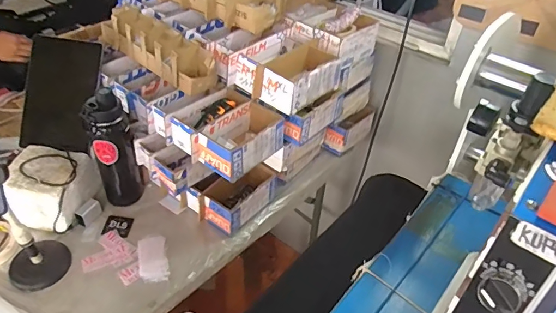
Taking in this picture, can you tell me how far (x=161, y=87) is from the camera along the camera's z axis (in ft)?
3.136

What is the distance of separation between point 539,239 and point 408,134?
0.943 meters

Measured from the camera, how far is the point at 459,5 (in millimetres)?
921

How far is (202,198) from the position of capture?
91.7 cm

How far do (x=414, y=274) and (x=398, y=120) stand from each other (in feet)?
2.076

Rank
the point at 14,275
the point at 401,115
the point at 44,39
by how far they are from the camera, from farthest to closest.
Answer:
the point at 401,115 → the point at 44,39 → the point at 14,275

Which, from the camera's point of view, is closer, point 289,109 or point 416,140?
point 289,109

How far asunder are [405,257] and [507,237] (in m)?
0.389

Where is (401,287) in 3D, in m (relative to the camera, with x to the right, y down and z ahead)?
(0.180, 0.190, 0.624)

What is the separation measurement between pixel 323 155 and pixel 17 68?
119.5 cm

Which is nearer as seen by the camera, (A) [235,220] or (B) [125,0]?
(A) [235,220]

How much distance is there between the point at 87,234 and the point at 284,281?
1.585 feet

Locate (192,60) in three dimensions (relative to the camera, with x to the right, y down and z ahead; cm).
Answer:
(-18.8, -21.0, 94.1)

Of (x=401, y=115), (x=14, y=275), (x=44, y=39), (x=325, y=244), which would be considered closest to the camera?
(x=325, y=244)

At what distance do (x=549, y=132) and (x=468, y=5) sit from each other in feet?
2.187

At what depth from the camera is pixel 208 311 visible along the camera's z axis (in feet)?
5.396

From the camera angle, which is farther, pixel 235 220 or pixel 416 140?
pixel 416 140

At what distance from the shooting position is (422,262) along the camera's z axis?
2.153 feet

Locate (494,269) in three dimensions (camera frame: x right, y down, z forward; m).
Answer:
(0.155, 0.081, 0.307)

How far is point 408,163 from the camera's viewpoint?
48.38 inches

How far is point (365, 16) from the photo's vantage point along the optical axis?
3.360 feet

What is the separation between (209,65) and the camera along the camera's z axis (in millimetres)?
878

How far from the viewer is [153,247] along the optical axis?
2.930 ft
